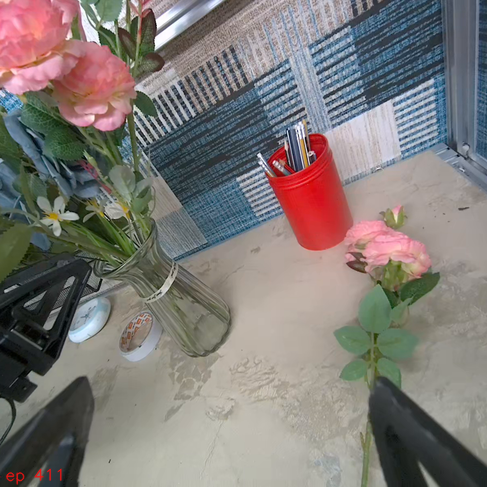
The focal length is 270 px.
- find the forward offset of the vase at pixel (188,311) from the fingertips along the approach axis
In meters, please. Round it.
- 0.25 meters
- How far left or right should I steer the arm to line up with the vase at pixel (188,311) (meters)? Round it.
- left: 0.08 meters
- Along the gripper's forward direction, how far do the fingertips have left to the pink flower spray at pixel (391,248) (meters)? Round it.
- 0.25 meters
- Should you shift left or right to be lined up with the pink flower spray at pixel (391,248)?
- right
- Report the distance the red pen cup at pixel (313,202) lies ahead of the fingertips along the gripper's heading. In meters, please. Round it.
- 0.35 meters
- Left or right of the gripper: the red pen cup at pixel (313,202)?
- right
